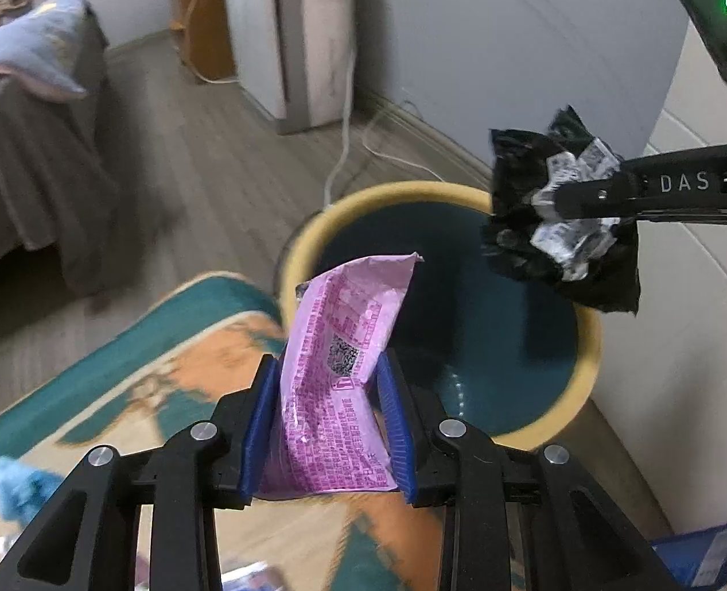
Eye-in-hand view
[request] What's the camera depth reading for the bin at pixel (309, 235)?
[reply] 11.0 inches
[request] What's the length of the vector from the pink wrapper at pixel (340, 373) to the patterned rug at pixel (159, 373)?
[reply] 7.2 inches
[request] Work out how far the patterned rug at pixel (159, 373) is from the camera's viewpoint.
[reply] 9.0 inches
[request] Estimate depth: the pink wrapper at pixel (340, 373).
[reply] 4.7 inches
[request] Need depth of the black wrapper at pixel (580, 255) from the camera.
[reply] 6.5 inches
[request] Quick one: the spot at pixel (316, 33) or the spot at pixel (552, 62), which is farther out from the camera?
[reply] the spot at pixel (316, 33)
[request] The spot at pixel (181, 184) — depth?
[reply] 29.0 inches
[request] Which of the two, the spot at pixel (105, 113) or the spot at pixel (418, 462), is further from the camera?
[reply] the spot at pixel (105, 113)
